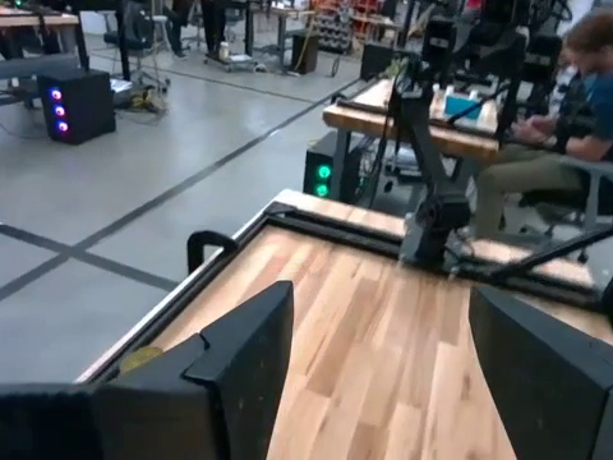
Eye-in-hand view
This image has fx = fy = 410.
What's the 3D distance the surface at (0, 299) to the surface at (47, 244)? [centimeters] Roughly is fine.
Straight line: 42 centimeters.
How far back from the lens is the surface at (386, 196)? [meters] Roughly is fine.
2.88 meters, roughly.
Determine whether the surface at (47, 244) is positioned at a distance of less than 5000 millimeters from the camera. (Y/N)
Y
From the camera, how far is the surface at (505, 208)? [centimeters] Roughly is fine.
Maybe 225 centimeters.
